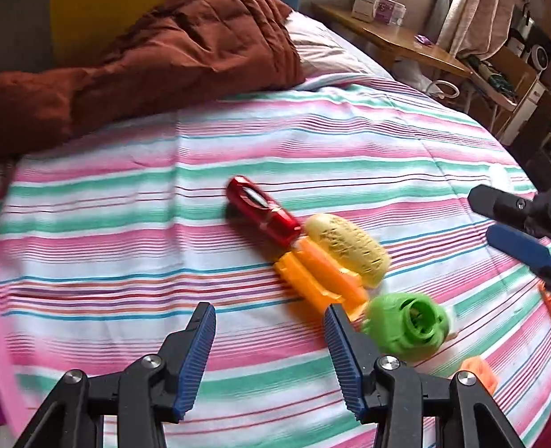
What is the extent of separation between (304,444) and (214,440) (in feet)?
0.187

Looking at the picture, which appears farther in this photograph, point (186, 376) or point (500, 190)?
point (500, 190)

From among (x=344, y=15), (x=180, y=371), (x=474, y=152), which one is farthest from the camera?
(x=344, y=15)

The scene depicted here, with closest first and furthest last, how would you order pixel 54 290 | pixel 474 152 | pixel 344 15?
pixel 54 290 < pixel 474 152 < pixel 344 15

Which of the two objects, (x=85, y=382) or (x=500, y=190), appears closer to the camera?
(x=85, y=382)

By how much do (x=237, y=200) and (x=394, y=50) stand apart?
2.504 feet

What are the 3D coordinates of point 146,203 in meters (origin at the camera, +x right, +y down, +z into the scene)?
(-0.110, -0.018, 0.215)

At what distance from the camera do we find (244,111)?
0.312m

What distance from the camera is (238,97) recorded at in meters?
0.330

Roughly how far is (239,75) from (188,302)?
27.4cm

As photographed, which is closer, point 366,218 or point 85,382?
point 85,382

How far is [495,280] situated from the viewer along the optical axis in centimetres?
23.2

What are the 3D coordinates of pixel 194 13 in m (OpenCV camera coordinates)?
(-0.118, -0.320, 0.310)

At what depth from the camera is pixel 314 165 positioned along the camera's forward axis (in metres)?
0.278

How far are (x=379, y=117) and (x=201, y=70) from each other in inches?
9.85

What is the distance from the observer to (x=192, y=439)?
0.402 feet

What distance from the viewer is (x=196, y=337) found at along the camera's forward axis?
0.090m

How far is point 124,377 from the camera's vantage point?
6.3 centimetres

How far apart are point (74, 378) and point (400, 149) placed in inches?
15.09

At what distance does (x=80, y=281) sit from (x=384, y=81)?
535 millimetres

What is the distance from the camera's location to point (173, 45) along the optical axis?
0.882 feet

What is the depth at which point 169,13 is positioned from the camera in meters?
0.343

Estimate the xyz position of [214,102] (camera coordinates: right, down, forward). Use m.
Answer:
(-0.075, -0.152, 0.314)
